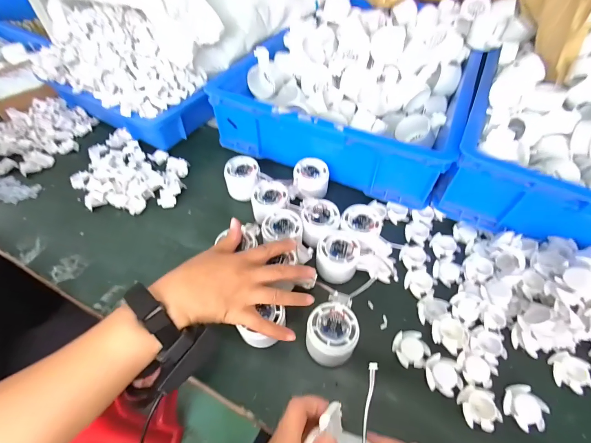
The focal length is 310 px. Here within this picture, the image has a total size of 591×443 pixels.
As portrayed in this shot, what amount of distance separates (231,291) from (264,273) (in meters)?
0.043

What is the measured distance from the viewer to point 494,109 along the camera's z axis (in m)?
0.455

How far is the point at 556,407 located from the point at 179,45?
0.724 metres

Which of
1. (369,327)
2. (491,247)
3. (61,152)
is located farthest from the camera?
(61,152)

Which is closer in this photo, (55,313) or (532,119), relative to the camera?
(532,119)

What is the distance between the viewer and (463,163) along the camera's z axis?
1.357 ft

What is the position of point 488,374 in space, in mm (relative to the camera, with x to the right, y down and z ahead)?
(222, 177, 356)

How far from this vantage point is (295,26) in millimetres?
672

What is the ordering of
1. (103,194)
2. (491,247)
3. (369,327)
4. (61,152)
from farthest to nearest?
1. (61,152)
2. (103,194)
3. (491,247)
4. (369,327)

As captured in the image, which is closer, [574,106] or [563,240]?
[563,240]

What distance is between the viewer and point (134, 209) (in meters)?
0.515

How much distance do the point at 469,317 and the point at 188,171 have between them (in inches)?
19.92

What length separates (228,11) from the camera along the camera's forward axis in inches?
22.96

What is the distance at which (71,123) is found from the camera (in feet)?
2.130

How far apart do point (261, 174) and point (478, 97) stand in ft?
1.221

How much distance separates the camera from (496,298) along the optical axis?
0.407m

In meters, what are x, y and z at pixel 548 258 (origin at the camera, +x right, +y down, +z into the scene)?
(0.340, 0.050, 0.415)

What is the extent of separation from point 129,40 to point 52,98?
10.33 inches

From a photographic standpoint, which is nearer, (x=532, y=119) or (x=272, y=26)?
(x=532, y=119)

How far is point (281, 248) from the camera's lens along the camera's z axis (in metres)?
0.404

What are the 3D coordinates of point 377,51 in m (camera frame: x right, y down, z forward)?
(0.162, -0.337, 0.614)

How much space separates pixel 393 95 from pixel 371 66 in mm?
72

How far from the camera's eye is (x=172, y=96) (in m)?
0.575
